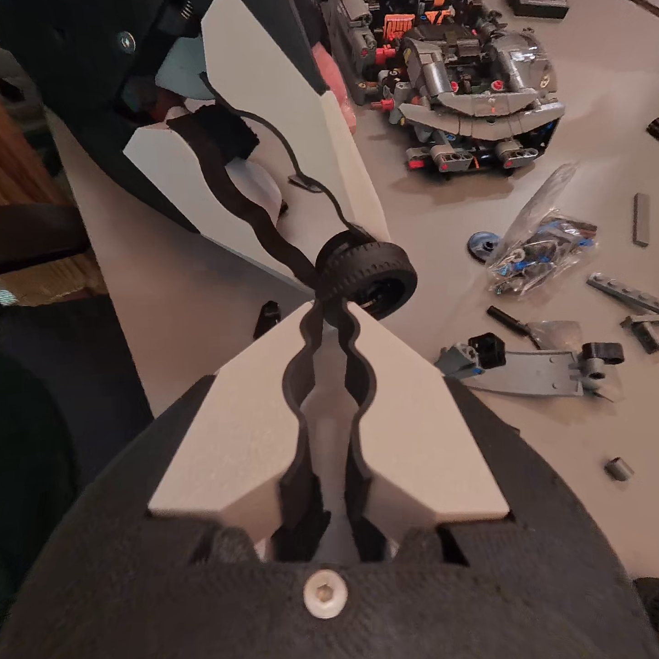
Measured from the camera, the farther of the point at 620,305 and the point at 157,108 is the point at 620,305.
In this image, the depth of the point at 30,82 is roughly 48.3 inches.
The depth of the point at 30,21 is 4.9 inches.
